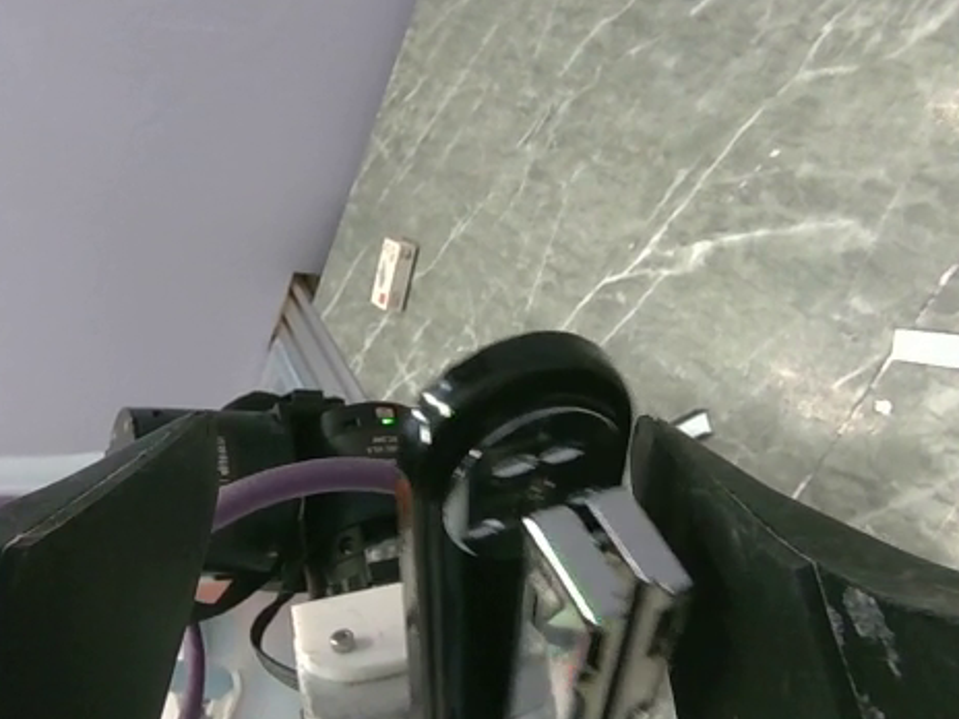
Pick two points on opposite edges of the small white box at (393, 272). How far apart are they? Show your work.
Real size ≈ 5.7 cm
Edge pixels: (386, 310), (401, 239)
Size in the image = √((401 - 386)² + (310 - 239)²) = 73 px
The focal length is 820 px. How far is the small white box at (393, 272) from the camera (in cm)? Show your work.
Distance = focal length · real size / size in the image = 820 · 5.7 / 73 = 64.0 cm
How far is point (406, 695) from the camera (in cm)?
17.1
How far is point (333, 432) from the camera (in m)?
0.303
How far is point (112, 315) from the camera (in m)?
0.763
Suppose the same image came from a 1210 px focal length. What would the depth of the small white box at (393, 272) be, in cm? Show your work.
Distance = focal length · real size / size in the image = 1210 · 5.7 / 73 = 94.5 cm
